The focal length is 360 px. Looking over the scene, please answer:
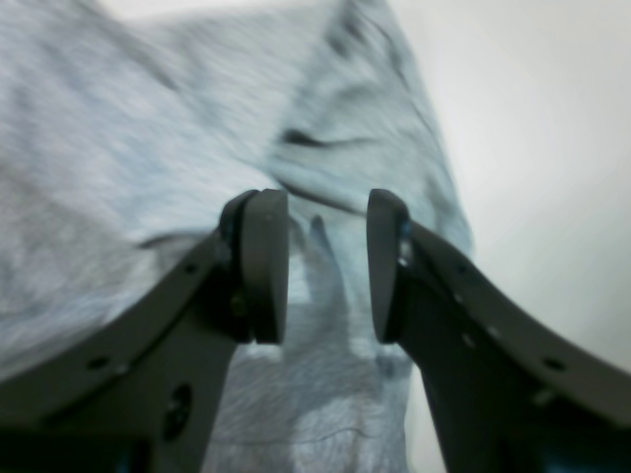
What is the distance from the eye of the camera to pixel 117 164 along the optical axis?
0.162 metres

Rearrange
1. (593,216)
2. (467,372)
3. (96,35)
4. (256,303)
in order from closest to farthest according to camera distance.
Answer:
1. (467,372)
2. (256,303)
3. (96,35)
4. (593,216)

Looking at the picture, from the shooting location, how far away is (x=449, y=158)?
0.638 feet

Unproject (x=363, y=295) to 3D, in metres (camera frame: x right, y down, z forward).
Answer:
(0.027, 0.032, 0.193)

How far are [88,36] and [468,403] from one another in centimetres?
18.6

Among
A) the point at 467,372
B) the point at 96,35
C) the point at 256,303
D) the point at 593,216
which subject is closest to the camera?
the point at 467,372

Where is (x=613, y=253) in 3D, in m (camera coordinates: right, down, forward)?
(0.206, 0.012, 0.231)

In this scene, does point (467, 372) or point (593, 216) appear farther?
point (593, 216)

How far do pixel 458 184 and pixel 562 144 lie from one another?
0.251ft

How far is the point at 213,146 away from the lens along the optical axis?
0.554 ft

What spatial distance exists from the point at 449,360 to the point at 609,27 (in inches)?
9.97

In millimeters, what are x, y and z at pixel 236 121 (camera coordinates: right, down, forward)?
(-35, -53, 169)

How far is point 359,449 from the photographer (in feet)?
0.685

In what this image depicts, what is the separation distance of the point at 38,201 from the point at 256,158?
0.298 feet

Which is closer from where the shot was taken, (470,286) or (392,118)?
(470,286)

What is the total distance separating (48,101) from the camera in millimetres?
154

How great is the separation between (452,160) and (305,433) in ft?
0.559

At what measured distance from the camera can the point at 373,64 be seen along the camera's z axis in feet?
0.583

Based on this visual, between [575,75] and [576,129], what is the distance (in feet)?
0.105

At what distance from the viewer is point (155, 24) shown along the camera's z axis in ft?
0.514

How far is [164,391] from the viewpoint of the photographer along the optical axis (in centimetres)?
6.7

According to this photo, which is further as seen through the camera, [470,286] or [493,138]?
[493,138]

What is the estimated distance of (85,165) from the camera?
160 millimetres
